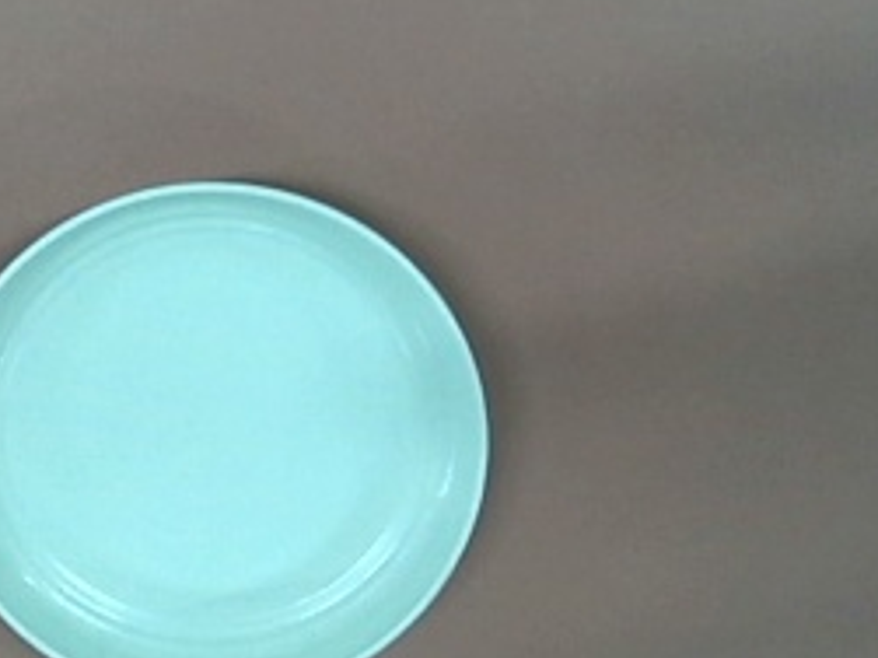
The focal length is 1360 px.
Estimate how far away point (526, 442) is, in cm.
51.3
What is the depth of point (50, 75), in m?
0.476
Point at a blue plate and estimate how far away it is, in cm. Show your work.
Location: (211, 421)
Opposite edges: (20, 633), (401, 252)
Span in pixels = √((401 − 20)² + (633 − 252)²) = 539 px
True span ≈ 20.0 cm
Distance from the camera = focal length × true span / span in pixels = 1360 × 20.0 / 539 = 50.5 cm
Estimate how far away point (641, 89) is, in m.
0.482
